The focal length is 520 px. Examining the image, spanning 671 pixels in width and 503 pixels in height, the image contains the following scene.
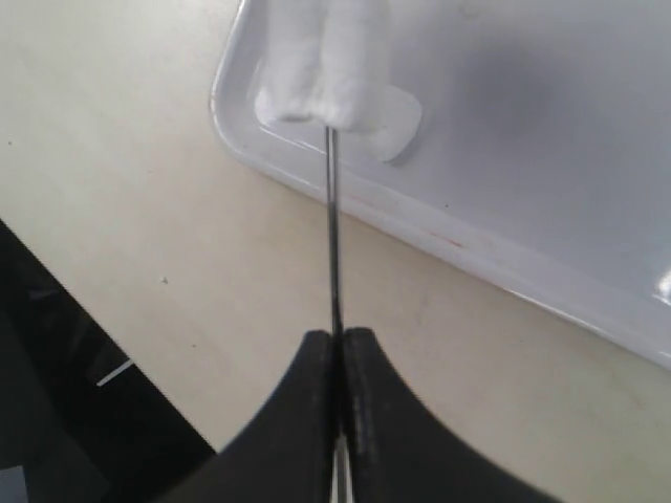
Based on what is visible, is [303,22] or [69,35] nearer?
[303,22]

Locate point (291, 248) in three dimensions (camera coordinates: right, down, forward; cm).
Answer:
(-2.0, 0.9, 24.8)

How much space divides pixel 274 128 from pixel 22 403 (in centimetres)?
32.9

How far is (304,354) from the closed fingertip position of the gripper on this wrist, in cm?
2.1

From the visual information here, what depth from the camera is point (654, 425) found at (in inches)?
7.43

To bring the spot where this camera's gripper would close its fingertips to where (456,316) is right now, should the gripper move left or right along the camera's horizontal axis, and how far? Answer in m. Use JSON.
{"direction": "right", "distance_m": 0.050}

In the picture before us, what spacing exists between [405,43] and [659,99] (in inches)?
3.92

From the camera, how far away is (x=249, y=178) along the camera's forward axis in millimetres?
257

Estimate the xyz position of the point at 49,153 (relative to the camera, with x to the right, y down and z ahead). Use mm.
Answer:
(-171, -46, 313)

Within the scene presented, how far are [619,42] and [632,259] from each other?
80 mm

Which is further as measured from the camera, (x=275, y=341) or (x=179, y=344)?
(x=179, y=344)

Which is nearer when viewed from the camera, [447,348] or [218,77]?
[447,348]

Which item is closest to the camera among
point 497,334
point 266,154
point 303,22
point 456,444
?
point 456,444

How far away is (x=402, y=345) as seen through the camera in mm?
226

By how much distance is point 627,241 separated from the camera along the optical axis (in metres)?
0.191

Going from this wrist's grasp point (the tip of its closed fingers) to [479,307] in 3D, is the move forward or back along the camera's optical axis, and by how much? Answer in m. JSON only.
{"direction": "forward", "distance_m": 0.093}

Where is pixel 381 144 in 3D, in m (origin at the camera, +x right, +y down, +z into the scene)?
(0.021, -0.038, 0.227)

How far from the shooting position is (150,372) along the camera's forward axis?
284 millimetres

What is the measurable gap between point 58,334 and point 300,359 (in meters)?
0.390

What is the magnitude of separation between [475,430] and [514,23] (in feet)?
0.540

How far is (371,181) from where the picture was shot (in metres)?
0.230

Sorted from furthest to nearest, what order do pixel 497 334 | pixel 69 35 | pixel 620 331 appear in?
pixel 69 35, pixel 497 334, pixel 620 331

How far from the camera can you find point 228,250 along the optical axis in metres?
0.262

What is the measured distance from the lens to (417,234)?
0.219 m

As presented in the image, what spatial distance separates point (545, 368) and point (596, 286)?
0.037 metres

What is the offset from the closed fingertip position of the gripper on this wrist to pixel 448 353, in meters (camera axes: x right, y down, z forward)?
(0.046, 0.018, 0.098)

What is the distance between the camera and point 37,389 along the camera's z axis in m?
0.413
